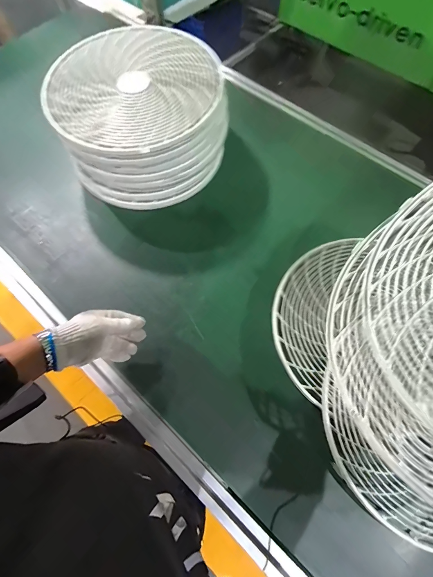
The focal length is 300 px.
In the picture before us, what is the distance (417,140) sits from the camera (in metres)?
1.865

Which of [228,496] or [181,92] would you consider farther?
[181,92]

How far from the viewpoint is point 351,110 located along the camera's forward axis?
202.3 cm

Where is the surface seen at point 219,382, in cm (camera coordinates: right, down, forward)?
(0.7, 18.4, 58.0)

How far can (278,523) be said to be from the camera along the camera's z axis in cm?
48.2

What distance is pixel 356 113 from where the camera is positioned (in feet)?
6.609

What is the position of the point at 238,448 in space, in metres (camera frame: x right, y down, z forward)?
(0.040, 0.287, 0.532)

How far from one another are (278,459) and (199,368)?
21.2 centimetres

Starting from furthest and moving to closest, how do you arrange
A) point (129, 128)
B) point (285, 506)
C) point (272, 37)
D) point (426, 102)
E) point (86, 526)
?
1. point (272, 37)
2. point (426, 102)
3. point (129, 128)
4. point (285, 506)
5. point (86, 526)

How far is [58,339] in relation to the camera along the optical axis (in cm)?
44.0

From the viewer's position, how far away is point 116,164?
0.637m

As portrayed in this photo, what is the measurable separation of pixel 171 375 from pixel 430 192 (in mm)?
522

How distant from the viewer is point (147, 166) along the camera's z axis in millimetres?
649

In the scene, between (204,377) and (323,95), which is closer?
(204,377)

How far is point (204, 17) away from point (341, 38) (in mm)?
1445

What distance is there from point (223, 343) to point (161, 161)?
0.418 m

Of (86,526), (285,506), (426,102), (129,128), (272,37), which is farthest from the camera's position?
(272,37)

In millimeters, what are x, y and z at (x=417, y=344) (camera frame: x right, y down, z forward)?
(238, 67, 351)

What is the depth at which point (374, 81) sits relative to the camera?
6.108 feet

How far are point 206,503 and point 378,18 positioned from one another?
5.609ft

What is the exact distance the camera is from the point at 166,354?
0.601 m

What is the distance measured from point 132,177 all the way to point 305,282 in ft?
1.492

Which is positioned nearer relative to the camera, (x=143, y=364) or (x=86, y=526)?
(x=86, y=526)
